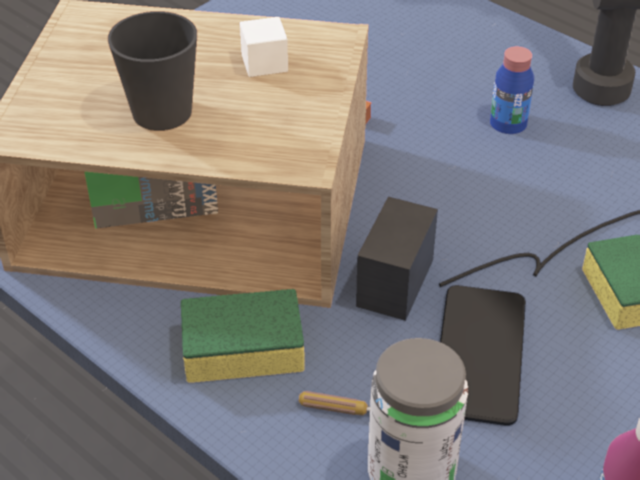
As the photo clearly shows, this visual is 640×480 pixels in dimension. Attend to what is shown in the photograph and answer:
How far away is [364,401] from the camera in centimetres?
100.5

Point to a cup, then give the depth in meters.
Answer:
(156, 80), 1.004 meters

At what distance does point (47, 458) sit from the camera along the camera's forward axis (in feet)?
6.929

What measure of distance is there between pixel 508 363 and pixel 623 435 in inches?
8.14

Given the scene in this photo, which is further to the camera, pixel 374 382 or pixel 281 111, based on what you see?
pixel 281 111

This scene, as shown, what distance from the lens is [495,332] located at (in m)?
1.068

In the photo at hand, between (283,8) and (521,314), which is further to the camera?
(283,8)

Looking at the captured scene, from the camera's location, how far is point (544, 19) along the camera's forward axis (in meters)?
3.175

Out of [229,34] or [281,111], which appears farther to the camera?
[229,34]

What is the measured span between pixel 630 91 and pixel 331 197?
0.505 m

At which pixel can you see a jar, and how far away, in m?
(416, 412), 0.853 m

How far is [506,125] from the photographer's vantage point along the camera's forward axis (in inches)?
50.74

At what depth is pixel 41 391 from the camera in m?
2.227

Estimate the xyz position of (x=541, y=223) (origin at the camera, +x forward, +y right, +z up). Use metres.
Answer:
(1.189, 0.233, 0.017)

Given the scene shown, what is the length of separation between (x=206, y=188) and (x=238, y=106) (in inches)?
4.56

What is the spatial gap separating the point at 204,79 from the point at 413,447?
0.438m

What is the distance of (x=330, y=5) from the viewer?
58.81 inches

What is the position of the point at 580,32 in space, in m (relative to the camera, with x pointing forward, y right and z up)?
(3.127, 0.722, 0.575)

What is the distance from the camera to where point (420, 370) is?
872 mm
